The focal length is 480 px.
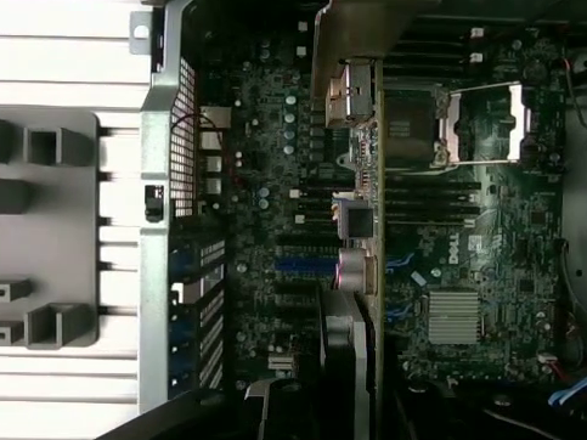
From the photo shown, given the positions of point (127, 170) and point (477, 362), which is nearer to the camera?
point (477, 362)

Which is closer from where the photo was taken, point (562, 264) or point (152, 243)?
point (152, 243)

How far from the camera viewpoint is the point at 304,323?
40.9cm

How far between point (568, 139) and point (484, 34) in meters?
0.119

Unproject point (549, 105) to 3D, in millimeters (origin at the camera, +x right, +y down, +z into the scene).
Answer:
(220, -99, 395)

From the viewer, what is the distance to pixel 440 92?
39.4cm

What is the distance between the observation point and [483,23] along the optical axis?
15.36 inches

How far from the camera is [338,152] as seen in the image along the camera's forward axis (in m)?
0.402

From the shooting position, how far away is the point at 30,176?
0.431 metres

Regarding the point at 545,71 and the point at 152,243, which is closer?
the point at 152,243

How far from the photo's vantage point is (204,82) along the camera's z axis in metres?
0.397

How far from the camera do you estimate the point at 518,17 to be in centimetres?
38.4

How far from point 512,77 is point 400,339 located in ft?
0.798

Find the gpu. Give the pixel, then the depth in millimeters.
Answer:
(365, 266), 141 millimeters

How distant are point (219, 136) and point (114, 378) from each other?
0.788ft

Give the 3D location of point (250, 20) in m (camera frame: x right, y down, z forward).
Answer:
(-0.036, -0.169, 0.401)

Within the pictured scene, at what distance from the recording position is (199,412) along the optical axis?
0.316ft

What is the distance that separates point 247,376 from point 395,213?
188mm
